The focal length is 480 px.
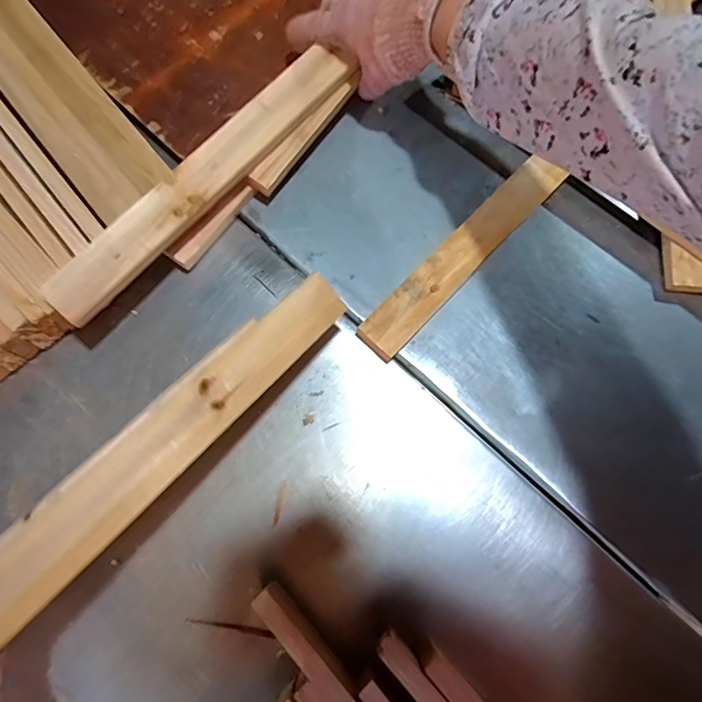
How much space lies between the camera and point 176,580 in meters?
0.375

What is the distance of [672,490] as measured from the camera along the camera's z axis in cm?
38.9

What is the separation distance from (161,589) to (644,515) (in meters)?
0.383

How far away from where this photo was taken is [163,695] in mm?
356

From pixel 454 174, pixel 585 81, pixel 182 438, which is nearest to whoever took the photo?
pixel 585 81

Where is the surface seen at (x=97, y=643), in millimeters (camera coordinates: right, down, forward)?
(-188, 217, 360)

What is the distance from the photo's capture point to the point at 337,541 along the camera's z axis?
386 millimetres

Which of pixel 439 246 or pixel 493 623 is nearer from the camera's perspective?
pixel 493 623

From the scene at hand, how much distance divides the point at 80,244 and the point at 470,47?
33.8 centimetres

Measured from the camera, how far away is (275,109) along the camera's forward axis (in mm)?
436

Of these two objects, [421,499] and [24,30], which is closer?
[421,499]

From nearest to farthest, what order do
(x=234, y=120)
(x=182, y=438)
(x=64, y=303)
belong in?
(x=182, y=438)
(x=64, y=303)
(x=234, y=120)

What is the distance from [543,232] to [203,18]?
1.371 ft

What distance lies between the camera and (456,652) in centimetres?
36.3

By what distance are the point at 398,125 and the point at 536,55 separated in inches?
8.30

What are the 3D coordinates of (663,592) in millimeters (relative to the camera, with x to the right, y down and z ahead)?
(239, 185, 371)

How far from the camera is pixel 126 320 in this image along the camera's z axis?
0.426 metres

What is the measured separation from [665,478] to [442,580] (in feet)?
0.651

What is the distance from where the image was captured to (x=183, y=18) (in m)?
0.511

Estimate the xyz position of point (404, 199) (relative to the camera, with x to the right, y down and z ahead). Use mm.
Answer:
(51, -146, 468)

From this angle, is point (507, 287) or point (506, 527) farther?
point (507, 287)

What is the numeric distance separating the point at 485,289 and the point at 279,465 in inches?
9.41

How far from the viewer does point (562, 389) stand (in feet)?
1.376
